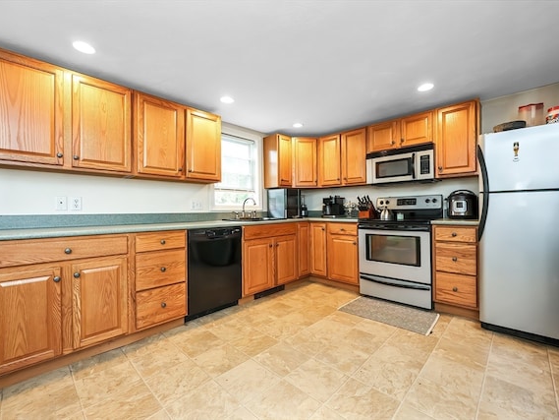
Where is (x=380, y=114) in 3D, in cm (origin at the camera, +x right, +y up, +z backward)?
(128, 120, -325)

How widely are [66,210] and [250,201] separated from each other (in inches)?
83.5

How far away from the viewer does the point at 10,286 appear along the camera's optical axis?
5.08 ft

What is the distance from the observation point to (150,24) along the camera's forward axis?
5.28 feet

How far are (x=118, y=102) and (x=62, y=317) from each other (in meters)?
1.74

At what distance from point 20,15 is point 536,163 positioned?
3.68 metres

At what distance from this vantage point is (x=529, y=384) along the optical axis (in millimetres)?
1575

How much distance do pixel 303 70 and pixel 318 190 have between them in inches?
95.0

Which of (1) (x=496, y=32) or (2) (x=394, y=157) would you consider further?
(2) (x=394, y=157)

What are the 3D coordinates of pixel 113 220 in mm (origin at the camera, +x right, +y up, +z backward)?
(-1577, -103, -2422)

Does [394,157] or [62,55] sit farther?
[394,157]

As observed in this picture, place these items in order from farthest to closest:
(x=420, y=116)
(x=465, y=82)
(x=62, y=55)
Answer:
1. (x=420, y=116)
2. (x=465, y=82)
3. (x=62, y=55)

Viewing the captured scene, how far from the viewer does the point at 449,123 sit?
285 cm

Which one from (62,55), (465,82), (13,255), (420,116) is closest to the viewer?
(13,255)

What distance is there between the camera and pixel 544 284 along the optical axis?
2.00 m

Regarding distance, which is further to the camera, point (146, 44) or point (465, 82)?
point (465, 82)

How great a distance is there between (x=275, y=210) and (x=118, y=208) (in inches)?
81.1

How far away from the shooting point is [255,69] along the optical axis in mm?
2149

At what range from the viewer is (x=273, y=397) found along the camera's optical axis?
147 centimetres

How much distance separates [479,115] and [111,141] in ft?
12.1

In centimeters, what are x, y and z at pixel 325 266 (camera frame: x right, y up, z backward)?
(64, -78, -357)

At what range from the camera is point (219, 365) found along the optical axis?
1.78m

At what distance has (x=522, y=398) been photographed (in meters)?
1.45
